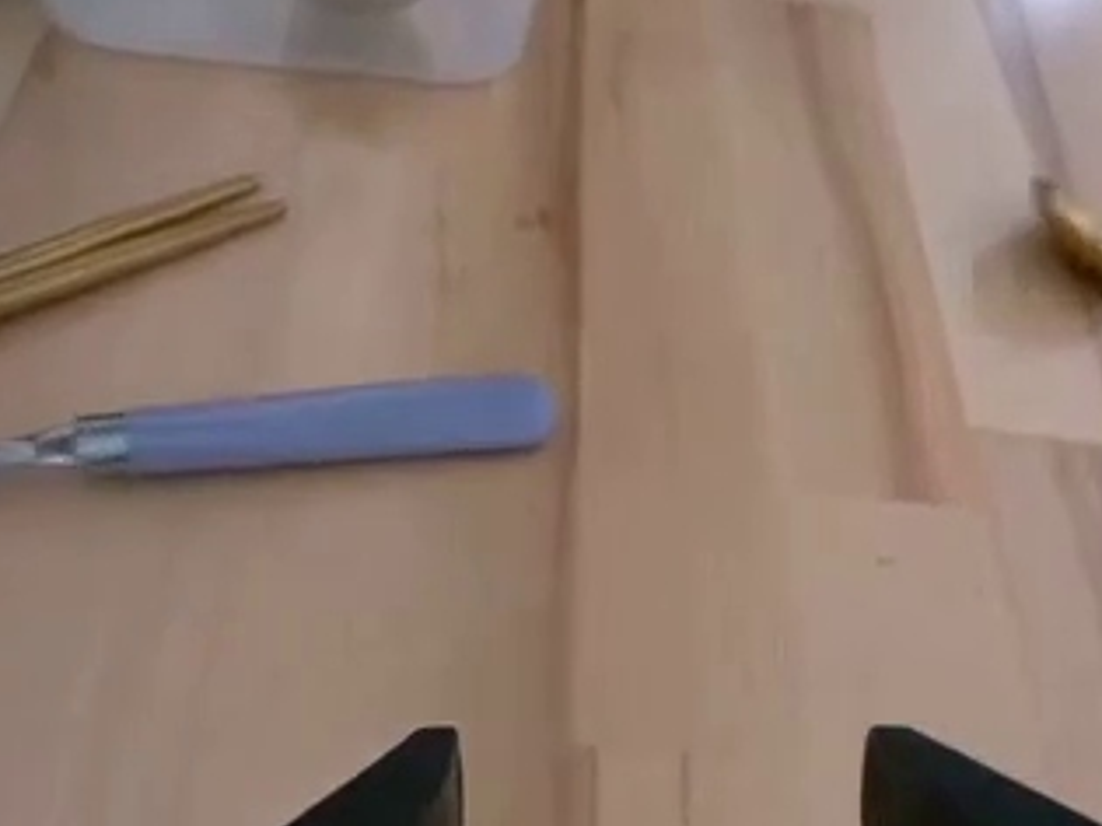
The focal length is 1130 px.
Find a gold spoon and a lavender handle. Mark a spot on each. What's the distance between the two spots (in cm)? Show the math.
Gold spoon: pixel (1096, 253), depth: about 29.4 cm
Lavender handle: pixel (477, 411), depth: about 23.2 cm
Offset across the image: about 16.5 cm
Depth offset = 29.4 - 23.2 = 6.2 cm
Straight-line distance = sqrt(offset across the image^2 + depth offset^2) = sqrt(16.5^2 + 6.2^2) = 17.6 cm
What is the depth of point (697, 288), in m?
0.274
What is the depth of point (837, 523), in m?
0.241
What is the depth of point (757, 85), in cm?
32.6
